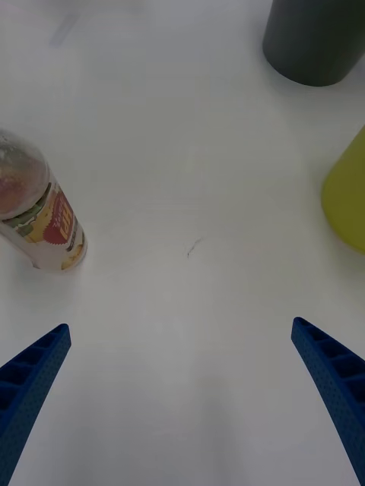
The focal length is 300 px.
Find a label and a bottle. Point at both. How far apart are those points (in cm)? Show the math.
Label: pixel (49, 233), depth ≈ 24.9 cm
Bottle: pixel (33, 211), depth ≈ 21.2 cm
Gap across the image ≈ 1.5 cm
Depth gap = 24.9 - 21.2 = 3.7 cm
Total distance = √(gap across the image² + depth gap²) = √(1.5² + 3.7²) = 4.0 cm
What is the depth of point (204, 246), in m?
0.36
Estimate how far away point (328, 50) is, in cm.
40.6
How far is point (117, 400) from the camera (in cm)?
29.1
